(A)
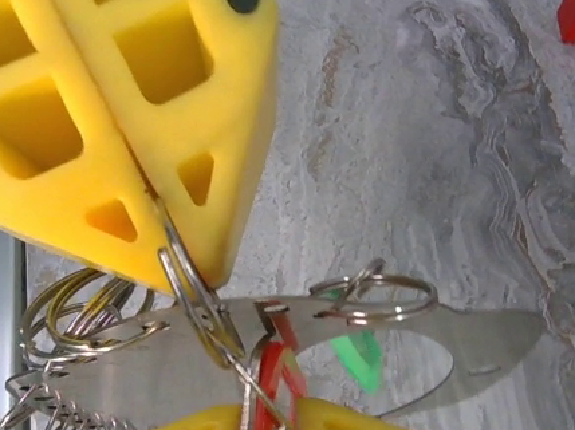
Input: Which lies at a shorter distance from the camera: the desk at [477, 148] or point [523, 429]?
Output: Point [523, 429].
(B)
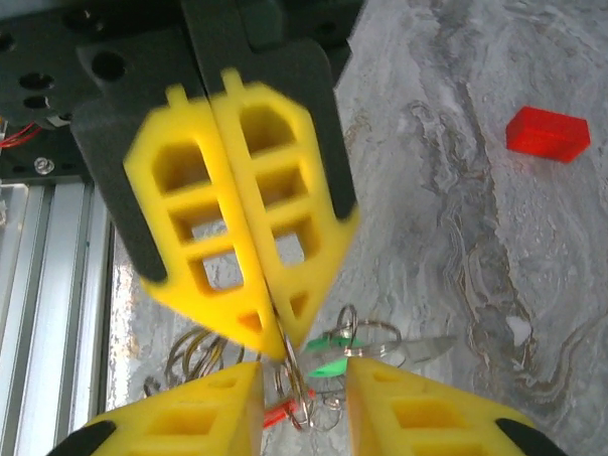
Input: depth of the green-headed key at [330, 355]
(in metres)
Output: About 0.26 m.
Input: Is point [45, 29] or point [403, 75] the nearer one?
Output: Point [45, 29].
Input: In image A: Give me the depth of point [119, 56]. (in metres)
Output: About 0.06 m.
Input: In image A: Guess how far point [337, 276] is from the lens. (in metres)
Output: About 0.27 m.
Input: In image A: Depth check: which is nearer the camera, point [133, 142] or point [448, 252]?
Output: Point [133, 142].
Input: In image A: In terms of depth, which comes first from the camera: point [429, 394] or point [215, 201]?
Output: Point [215, 201].
